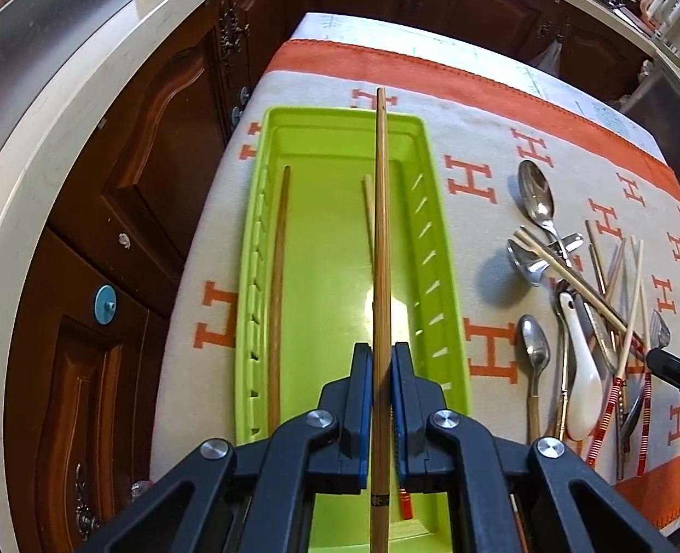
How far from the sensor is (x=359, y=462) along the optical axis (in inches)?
2.65

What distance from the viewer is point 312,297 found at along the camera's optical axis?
8.50 inches

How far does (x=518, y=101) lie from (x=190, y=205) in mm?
471

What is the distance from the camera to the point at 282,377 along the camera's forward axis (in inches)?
7.68

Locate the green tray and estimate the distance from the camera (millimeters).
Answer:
(445,249), 190 millimeters

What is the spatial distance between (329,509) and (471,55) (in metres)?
0.53

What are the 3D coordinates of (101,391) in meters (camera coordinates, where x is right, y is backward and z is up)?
(-0.245, -0.265, -0.116)

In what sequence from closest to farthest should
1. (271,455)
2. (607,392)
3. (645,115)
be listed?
1. (271,455)
2. (607,392)
3. (645,115)

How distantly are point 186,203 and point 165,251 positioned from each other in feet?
0.28

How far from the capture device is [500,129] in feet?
1.00

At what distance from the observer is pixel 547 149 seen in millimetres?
303

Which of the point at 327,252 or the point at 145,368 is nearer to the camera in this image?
the point at 327,252

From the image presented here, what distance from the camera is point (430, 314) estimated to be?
0.664 feet

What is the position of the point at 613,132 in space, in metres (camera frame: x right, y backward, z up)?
(0.408, -0.348, 0.220)

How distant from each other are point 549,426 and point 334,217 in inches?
8.81

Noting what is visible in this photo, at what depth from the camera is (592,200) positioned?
0.28m

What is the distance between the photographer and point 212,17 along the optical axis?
33.4 centimetres

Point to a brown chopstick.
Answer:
(382, 238)

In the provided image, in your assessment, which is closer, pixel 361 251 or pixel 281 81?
pixel 361 251
